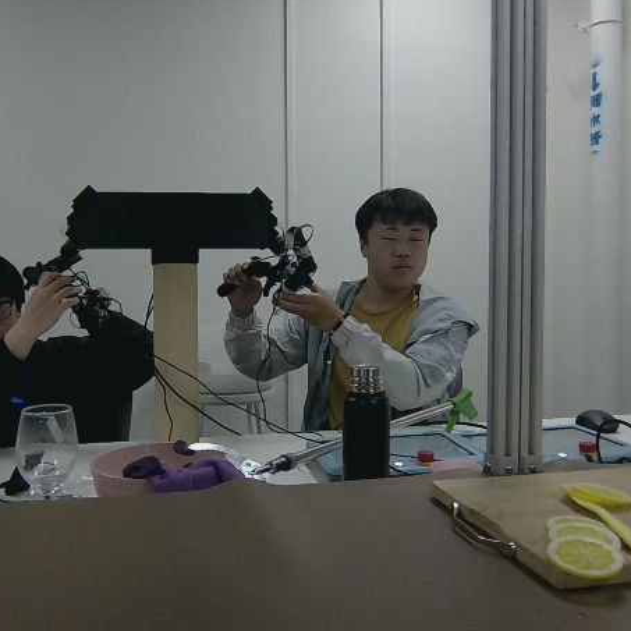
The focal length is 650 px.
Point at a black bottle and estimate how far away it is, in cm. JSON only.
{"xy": [368, 408], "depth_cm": 94.4}
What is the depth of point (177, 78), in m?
2.648
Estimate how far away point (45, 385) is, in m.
1.560
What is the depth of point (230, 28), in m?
2.684
